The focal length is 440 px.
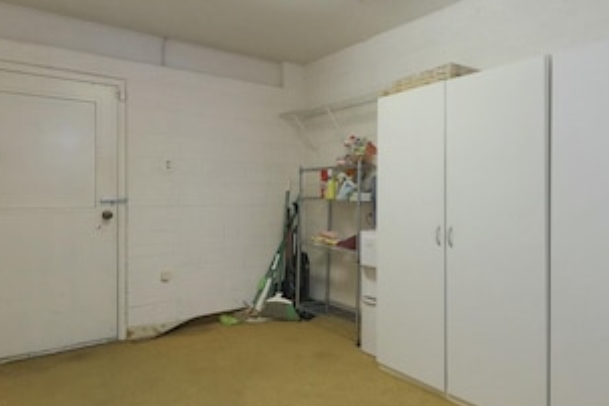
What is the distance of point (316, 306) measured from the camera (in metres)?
4.31

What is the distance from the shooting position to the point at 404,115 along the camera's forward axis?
2636 millimetres

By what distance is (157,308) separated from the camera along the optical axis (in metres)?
4.05

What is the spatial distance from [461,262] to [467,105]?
0.86 meters

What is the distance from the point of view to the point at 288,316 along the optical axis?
4.21 m

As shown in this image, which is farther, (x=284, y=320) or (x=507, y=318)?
(x=284, y=320)

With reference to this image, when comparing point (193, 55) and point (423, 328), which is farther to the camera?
point (193, 55)

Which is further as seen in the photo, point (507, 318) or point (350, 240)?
point (350, 240)

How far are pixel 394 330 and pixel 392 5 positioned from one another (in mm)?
2265

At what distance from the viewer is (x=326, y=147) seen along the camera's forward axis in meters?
4.38

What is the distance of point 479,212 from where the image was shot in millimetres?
2174

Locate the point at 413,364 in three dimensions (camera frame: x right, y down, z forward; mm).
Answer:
(705, 1000, 2602)

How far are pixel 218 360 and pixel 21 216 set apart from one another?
175 centimetres

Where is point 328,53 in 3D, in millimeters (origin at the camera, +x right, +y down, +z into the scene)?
(311, -1455, 4287)

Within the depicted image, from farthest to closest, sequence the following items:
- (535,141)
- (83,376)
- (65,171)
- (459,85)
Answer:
(65,171) > (83,376) > (459,85) > (535,141)

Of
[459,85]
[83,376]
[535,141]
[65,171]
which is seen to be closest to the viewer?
[535,141]

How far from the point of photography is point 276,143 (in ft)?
15.0

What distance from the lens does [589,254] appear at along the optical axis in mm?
1672

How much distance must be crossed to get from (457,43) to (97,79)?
2803mm

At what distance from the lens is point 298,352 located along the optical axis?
3.33 metres

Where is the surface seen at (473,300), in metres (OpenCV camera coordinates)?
(0.93, 0.53, 2.21)

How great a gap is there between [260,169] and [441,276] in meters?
2.52

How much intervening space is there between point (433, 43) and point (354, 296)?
2.27 metres
